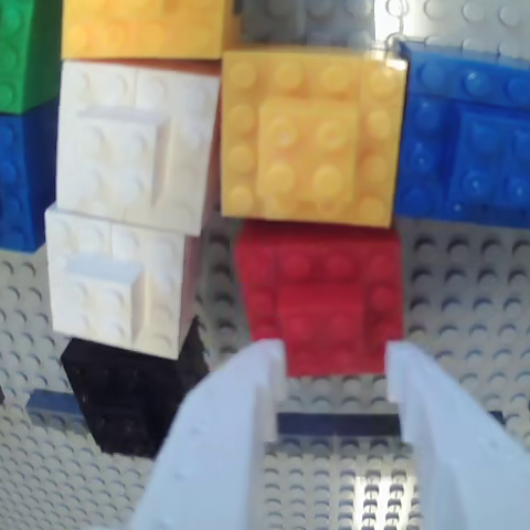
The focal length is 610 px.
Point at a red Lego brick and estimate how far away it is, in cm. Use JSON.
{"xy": [320, 284], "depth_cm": 11.9}
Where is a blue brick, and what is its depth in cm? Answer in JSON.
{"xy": [2, 154], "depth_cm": 11.0}
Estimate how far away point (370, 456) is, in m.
0.174
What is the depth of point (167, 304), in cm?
12.5
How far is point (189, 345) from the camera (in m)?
0.145
